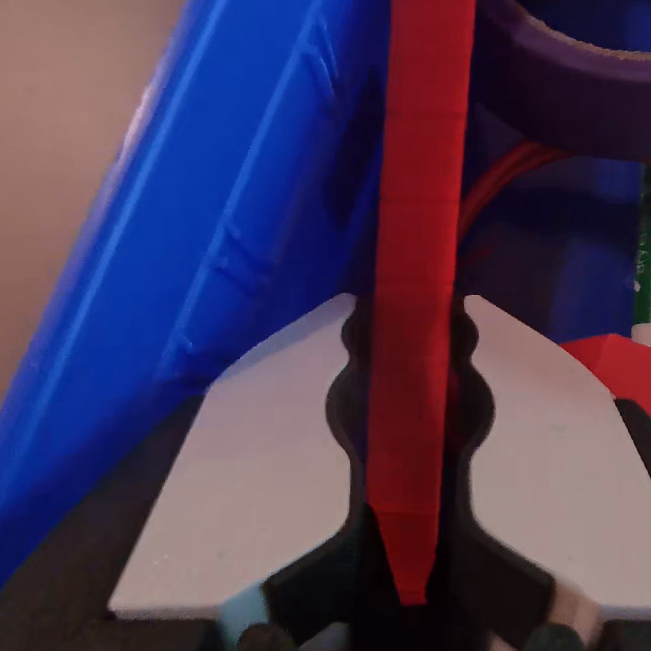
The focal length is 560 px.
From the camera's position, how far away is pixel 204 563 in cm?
7.0

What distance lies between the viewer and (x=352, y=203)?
0.163 m

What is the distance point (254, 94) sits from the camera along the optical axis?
105 mm

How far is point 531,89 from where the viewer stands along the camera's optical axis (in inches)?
5.51

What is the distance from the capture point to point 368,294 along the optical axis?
0.596ft

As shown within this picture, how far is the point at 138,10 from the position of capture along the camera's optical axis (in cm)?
21.4

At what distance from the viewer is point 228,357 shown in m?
0.124

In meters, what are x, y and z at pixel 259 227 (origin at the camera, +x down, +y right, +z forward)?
(-0.020, -0.012, 0.121)

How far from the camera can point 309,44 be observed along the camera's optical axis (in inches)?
4.53

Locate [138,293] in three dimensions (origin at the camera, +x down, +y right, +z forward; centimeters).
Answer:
(-0.5, -2.8, 9.4)

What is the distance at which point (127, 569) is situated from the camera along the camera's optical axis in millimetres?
71

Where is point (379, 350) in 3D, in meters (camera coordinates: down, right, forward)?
(0.006, 0.014, 0.131)
